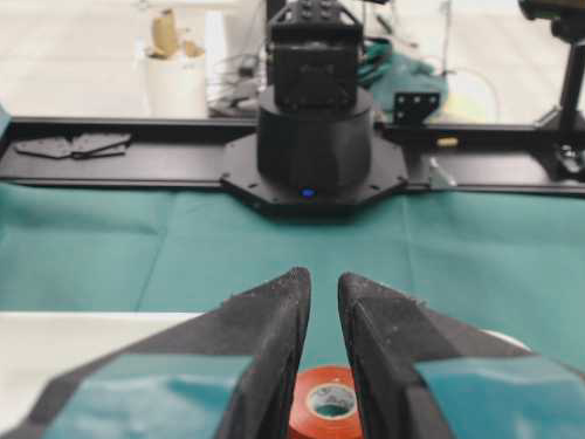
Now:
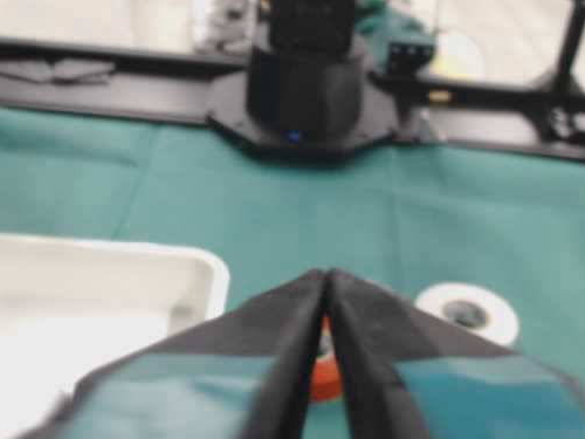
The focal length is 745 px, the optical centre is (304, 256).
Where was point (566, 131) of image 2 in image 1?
[576, 167]
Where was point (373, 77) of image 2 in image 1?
[381, 129]
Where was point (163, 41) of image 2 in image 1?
[178, 103]
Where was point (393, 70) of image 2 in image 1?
[401, 120]
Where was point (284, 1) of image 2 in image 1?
[287, 64]
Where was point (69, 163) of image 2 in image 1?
[91, 236]
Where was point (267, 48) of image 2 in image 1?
[274, 110]
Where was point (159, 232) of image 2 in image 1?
[181, 298]
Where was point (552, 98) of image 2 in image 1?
[560, 135]
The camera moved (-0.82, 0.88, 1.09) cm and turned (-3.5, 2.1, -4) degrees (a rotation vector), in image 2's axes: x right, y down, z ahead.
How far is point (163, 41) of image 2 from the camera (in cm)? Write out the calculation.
In image 1: (178, 103)
Lens distortion: small
Corrected for the turn = (178, 103) rotated by (3.5, -2.1, 4) degrees = (160, 44)
Disparity in x = 160 - 163 = -3 px, too small to triangulate
Depth ~ 313.4 cm
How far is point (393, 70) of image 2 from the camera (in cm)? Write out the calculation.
In image 1: (401, 120)
Lens distortion: small
Corrected for the turn = (401, 120) rotated by (3.5, -2.1, 4) degrees = (385, 79)
Disparity in y = 79 - 70 = 9 px, too small to triangulate
Depth ~ 93.8 cm
